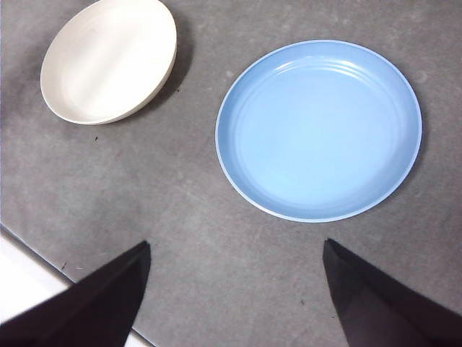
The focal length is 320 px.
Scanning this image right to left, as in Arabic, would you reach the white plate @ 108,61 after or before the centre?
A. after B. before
A

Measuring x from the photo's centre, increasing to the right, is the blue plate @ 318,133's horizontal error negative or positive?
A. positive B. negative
A

